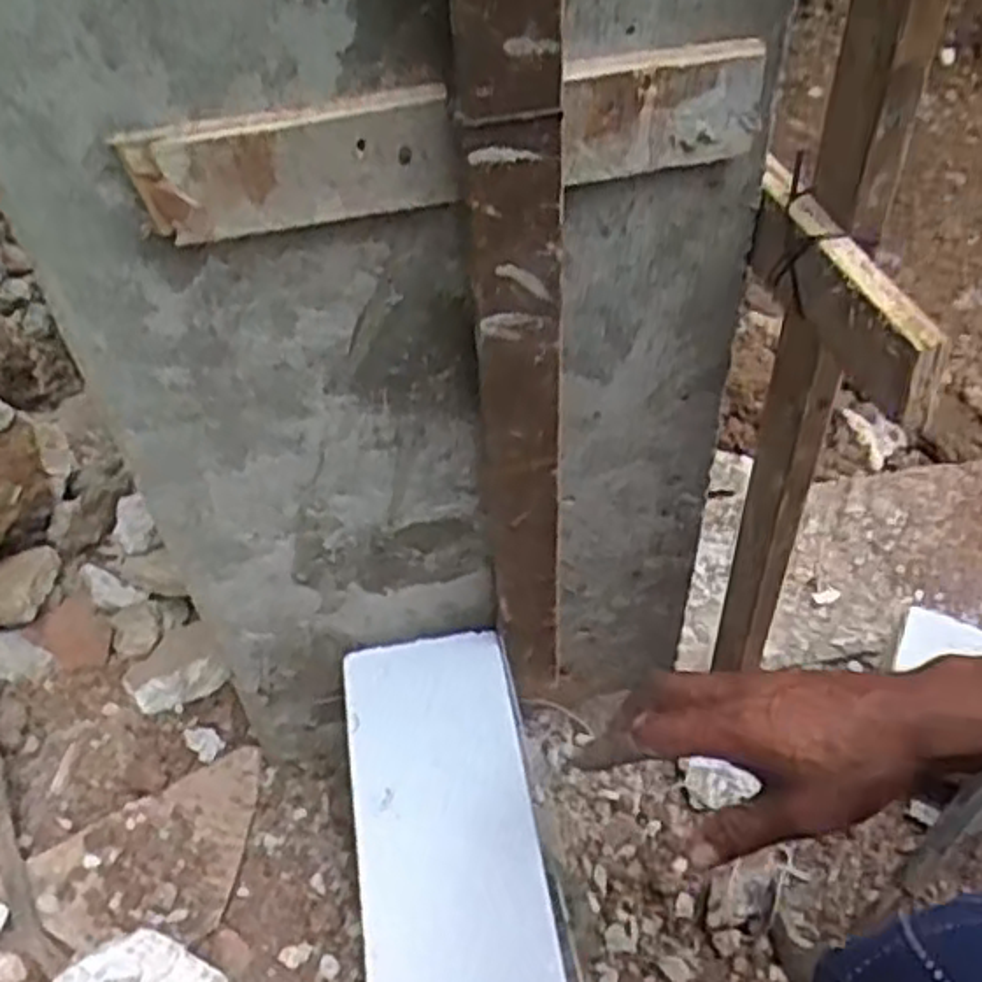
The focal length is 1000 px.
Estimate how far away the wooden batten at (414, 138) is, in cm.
37.9
